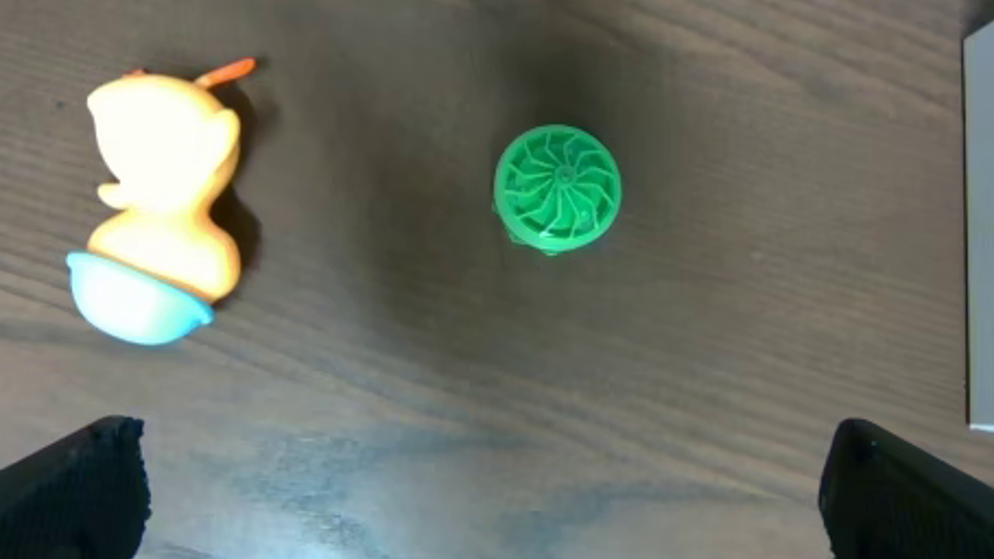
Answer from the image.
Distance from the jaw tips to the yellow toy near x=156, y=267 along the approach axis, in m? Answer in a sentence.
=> Moving straight along its axis, the tool tip reaches the level of the yellow toy near x=156, y=267 after 0.144 metres.
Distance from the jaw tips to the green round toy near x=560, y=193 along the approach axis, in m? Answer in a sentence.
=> Moving straight along its axis, the tool tip reaches the level of the green round toy near x=560, y=193 after 0.185 metres.
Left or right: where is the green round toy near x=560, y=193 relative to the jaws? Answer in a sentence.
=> Relative to the end effector, the green round toy near x=560, y=193 falls on the right.
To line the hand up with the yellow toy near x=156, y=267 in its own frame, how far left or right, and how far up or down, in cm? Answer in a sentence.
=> The alignment correction needed for the yellow toy near x=156, y=267 in the gripper's own frame is 11.2 centimetres left and 5.7 centimetres down.
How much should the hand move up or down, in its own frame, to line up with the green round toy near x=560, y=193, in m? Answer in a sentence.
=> In the gripper's own frame, the vertical correction needed to align with the green round toy near x=560, y=193 is 0.047 metres down.
